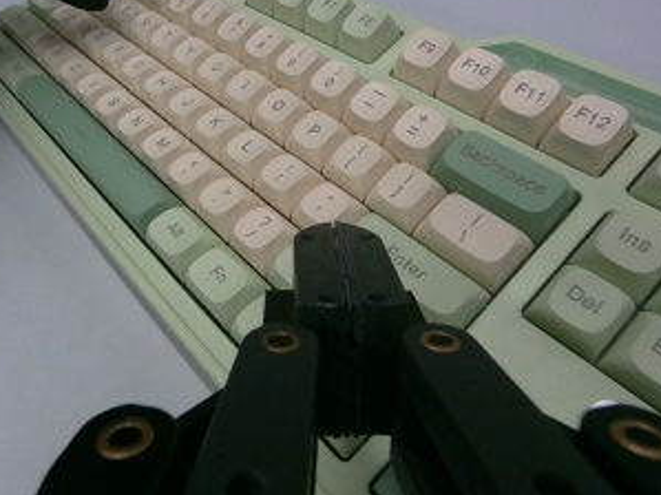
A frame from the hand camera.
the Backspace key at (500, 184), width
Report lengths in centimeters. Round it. Approximately 2 centimeters
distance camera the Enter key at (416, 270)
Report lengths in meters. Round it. Approximately 0.13 meters
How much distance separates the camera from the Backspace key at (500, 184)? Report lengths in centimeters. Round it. Approximately 13 centimeters
